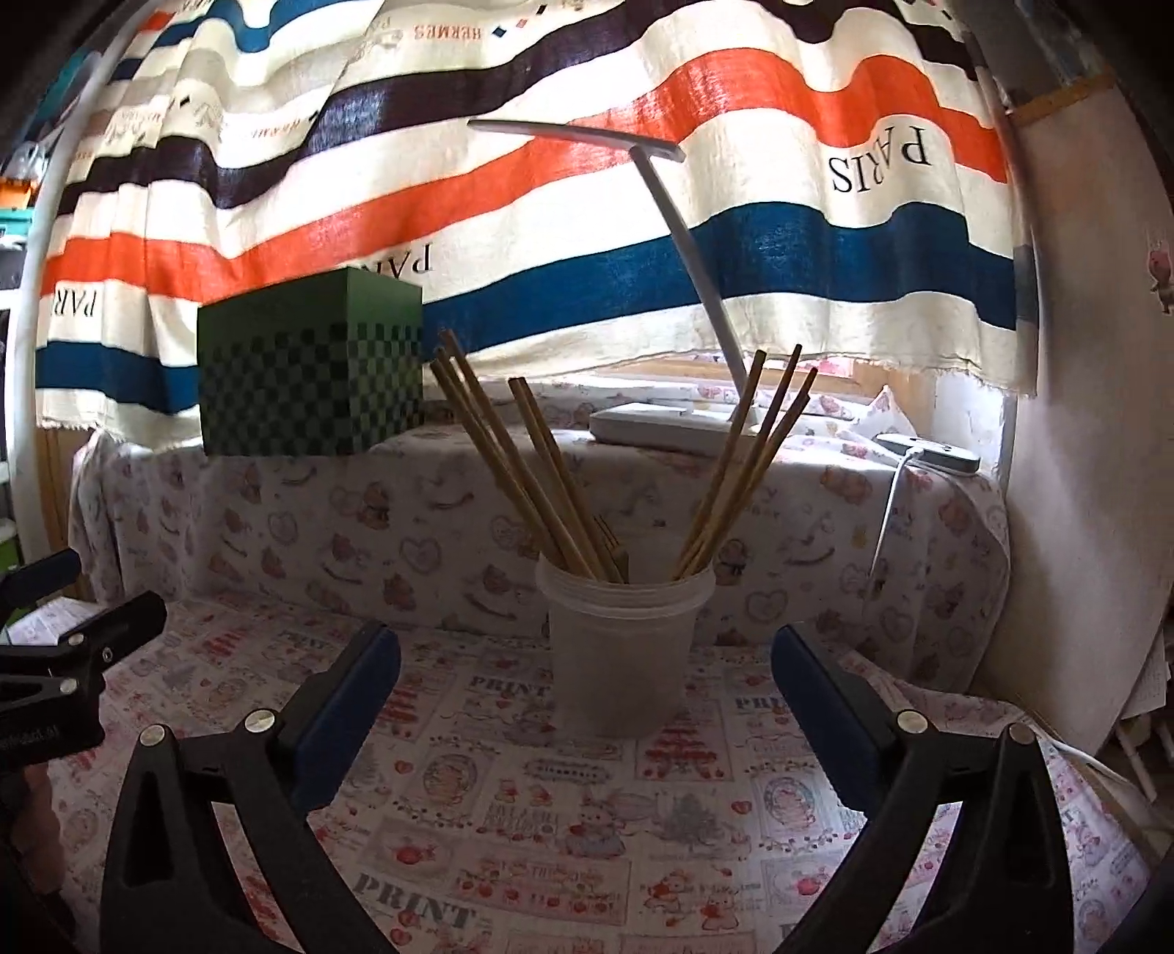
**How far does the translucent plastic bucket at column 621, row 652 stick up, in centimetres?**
9.8 centimetres.

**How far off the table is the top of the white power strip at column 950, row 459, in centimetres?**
16.8 centimetres.

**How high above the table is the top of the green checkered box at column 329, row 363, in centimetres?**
26.5 centimetres.

